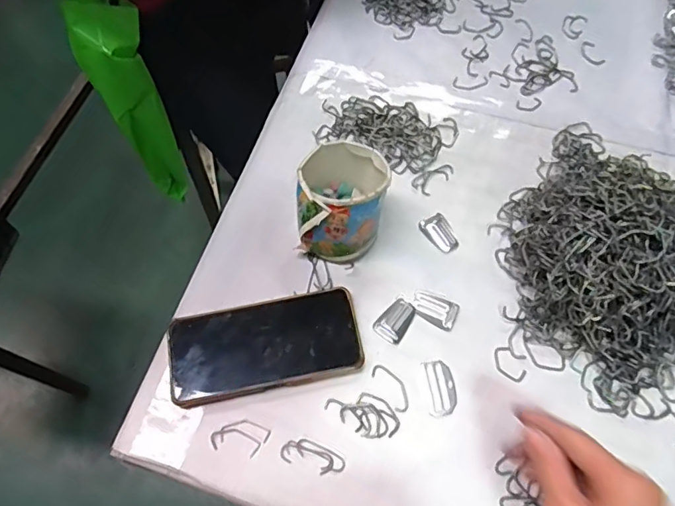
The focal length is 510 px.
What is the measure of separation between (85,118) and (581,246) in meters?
1.419

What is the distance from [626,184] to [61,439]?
1258 mm

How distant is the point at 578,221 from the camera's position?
447mm

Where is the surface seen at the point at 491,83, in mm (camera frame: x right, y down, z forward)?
(179, -198, 592)

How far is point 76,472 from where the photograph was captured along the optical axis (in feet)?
3.788

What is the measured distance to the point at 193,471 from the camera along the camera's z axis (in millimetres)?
417

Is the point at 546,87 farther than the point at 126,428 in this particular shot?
Yes

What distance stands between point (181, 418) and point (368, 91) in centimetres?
40.2

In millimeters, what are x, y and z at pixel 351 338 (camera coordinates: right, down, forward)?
(13, 77, 456)

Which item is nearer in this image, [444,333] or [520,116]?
[444,333]

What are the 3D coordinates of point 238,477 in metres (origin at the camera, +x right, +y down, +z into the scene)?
(-0.081, 0.184, 0.417)

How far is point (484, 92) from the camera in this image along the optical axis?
23.12 inches

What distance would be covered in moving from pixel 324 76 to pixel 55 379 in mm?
859

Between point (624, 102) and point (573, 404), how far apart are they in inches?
13.71

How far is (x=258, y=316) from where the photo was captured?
1.524 ft

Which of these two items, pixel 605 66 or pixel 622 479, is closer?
pixel 622 479

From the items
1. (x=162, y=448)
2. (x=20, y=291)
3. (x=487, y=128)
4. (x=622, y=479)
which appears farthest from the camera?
(x=20, y=291)

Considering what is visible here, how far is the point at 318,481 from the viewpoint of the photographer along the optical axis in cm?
41.3

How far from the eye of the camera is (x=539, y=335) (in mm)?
457

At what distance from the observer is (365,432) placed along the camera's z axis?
1.402 ft

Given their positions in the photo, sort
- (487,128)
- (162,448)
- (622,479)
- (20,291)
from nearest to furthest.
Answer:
(622,479), (162,448), (487,128), (20,291)

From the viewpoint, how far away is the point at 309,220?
458 mm

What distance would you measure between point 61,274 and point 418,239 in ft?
4.345
